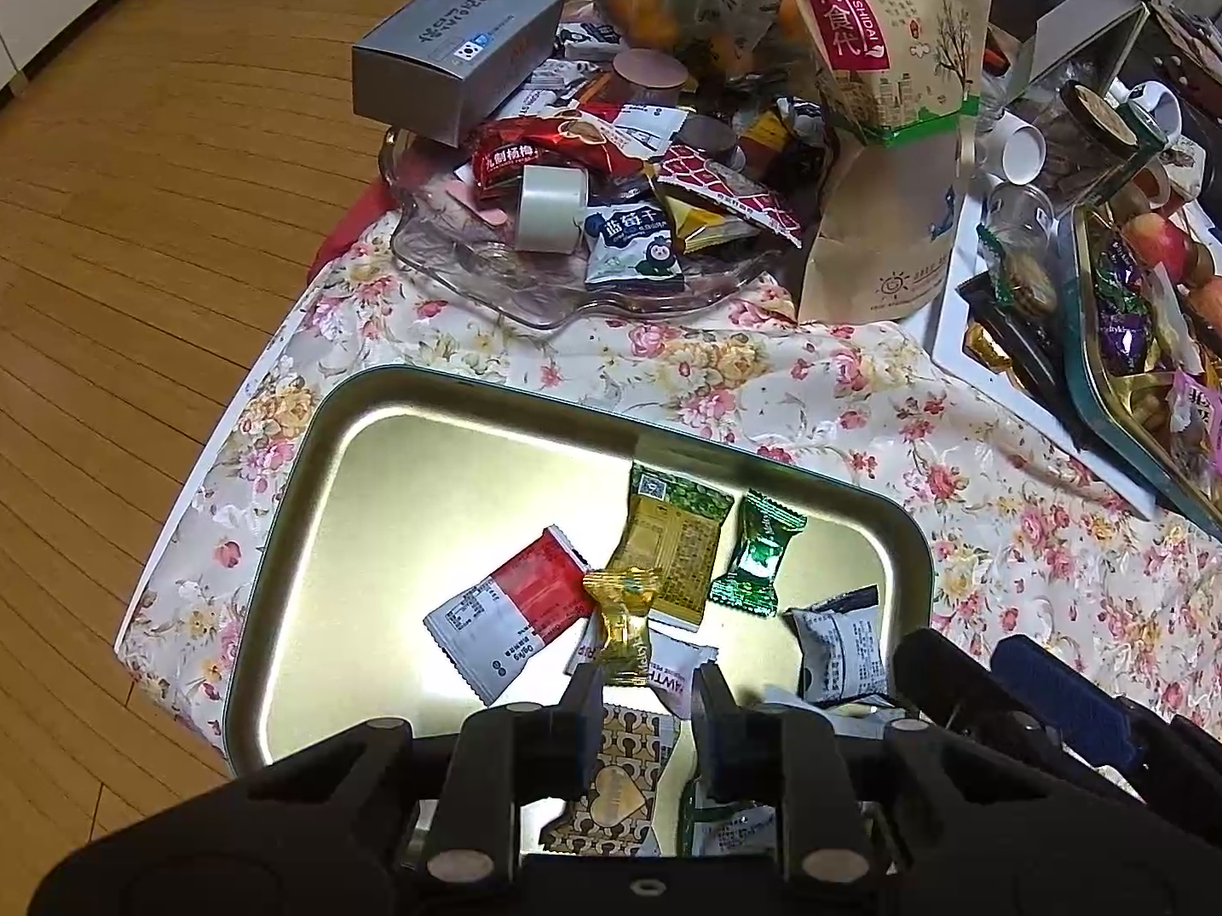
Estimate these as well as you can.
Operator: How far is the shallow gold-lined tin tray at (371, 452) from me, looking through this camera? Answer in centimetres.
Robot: 28.4
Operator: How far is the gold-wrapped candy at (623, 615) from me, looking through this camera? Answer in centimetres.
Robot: 27.6
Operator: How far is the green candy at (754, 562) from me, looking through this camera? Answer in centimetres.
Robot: 30.4
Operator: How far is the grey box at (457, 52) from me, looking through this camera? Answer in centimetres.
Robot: 25.5
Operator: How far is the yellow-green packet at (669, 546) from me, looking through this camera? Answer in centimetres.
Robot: 29.4
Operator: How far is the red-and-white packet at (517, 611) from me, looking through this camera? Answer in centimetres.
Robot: 27.2
